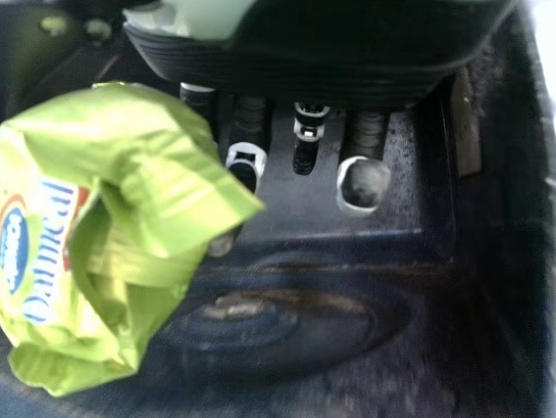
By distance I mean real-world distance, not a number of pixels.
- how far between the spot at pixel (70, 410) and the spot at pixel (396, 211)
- 30.4 centimeters
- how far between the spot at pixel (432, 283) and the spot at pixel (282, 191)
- 18.7 centimeters
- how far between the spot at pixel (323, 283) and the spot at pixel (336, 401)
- 19.0 centimeters
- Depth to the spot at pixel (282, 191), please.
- 38.8 centimeters
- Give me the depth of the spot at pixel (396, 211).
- 34.5 centimeters
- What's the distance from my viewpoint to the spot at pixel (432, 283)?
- 24.8 centimeters
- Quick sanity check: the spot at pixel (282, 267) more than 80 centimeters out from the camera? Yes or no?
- No
